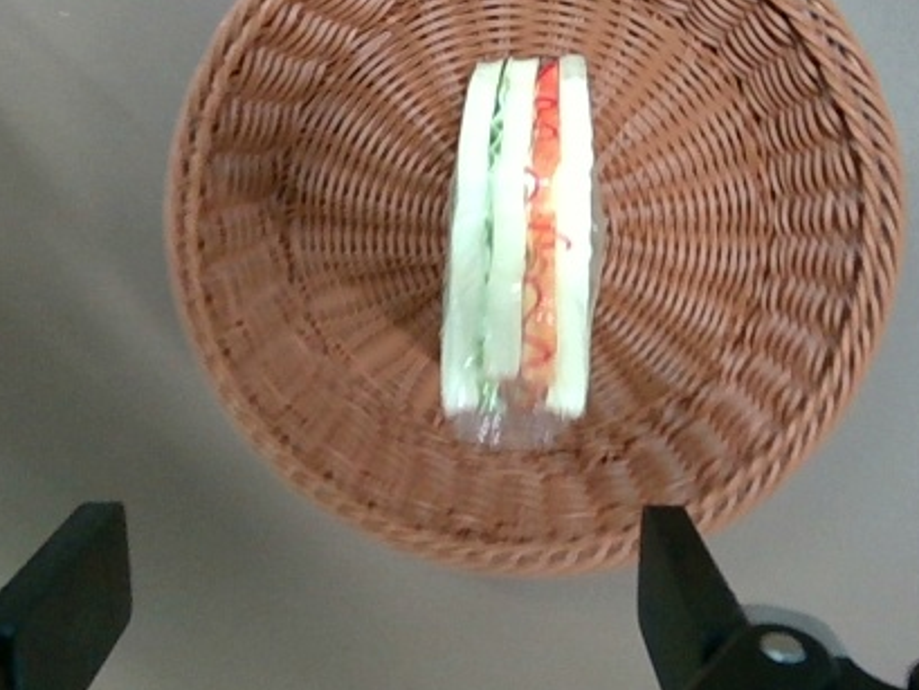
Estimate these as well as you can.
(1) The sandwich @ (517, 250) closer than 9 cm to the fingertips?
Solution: Nope
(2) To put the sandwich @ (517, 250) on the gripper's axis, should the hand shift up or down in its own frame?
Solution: Up
